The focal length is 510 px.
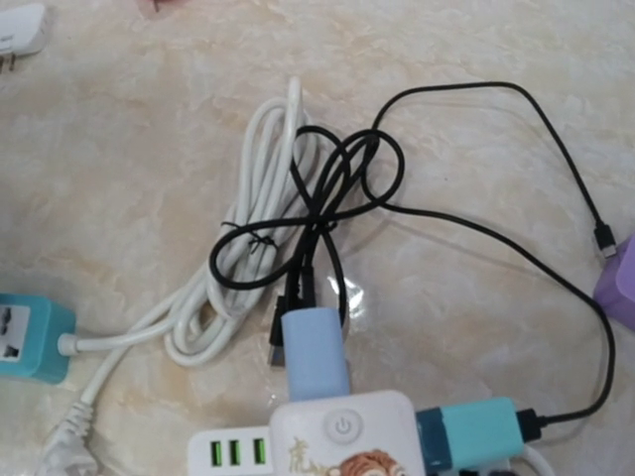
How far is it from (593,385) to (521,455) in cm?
6.3

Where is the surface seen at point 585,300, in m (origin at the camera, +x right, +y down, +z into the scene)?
(0.166, 0.038, 0.285)

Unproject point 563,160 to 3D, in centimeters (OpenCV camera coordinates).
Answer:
(17.3, -5.4, 32.7)

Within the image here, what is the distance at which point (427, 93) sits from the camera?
0.356 metres

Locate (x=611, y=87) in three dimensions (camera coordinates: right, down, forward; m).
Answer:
(0.233, -0.117, 0.351)

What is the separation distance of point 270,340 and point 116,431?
0.106m

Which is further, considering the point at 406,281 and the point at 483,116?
the point at 483,116

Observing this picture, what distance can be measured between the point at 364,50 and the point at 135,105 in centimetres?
18.1

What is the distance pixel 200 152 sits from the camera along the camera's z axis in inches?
13.66

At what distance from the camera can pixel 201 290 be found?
28.9cm

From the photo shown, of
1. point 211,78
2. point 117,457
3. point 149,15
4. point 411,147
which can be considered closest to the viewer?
point 117,457

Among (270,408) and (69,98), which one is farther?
(69,98)

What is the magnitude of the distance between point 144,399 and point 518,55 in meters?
0.363

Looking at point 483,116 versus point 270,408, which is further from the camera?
point 483,116

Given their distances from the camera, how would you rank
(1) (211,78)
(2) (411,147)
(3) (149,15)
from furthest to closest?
(3) (149,15) > (1) (211,78) > (2) (411,147)

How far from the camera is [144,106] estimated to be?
368mm

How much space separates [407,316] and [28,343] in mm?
221

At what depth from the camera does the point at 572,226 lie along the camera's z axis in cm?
30.7

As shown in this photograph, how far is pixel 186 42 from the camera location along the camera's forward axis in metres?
0.393

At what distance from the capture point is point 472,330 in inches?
11.21

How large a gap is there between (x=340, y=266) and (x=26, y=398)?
0.214 metres

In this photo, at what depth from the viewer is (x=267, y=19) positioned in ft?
1.304

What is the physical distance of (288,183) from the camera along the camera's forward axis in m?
0.309
